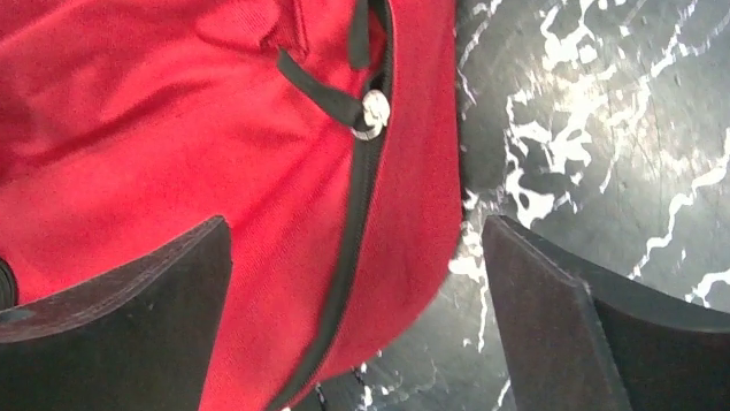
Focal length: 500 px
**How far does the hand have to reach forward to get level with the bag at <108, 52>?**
The bag at <108, 52>: 11.1 cm.

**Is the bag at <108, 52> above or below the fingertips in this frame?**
In the frame, the bag at <108, 52> is above the fingertips.

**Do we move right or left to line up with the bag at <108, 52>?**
Going by the photo, left.

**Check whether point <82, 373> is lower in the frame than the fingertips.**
Yes.

